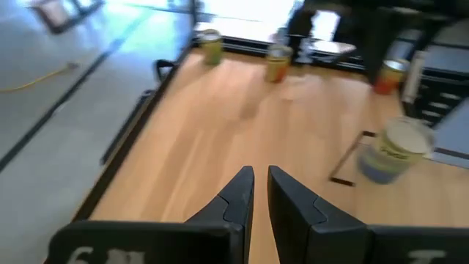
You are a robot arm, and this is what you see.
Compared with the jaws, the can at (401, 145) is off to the right.
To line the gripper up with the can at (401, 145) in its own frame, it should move 22.0 centimetres to the right and 7.2 centimetres down.
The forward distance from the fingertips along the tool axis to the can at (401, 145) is 20.9 centimetres.
